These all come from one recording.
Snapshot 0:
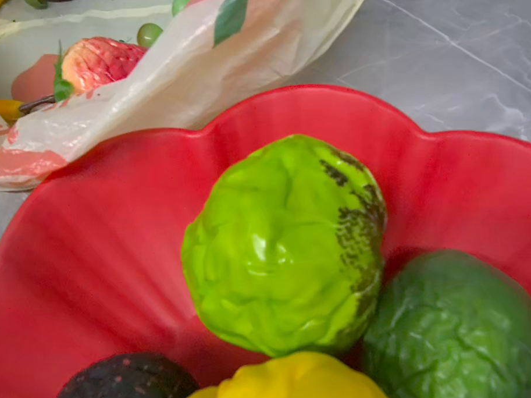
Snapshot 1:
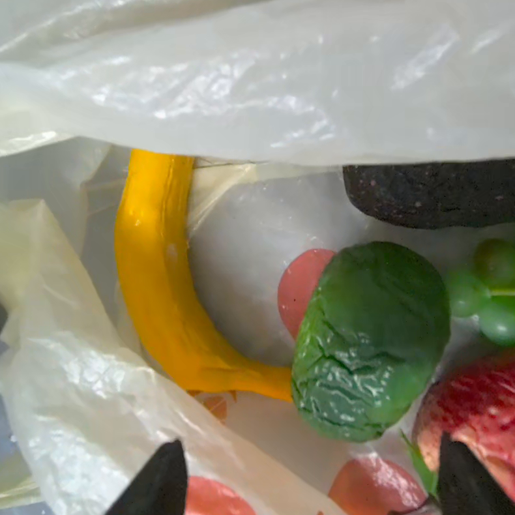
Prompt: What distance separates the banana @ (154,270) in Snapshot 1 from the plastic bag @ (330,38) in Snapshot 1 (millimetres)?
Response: roughly 142 millimetres

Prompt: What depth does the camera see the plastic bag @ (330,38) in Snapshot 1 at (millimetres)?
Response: roughly 80 millimetres

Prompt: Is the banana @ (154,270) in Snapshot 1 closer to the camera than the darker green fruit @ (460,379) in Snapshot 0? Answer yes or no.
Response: no

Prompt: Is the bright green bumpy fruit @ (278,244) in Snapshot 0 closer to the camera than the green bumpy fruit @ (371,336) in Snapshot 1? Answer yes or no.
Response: yes

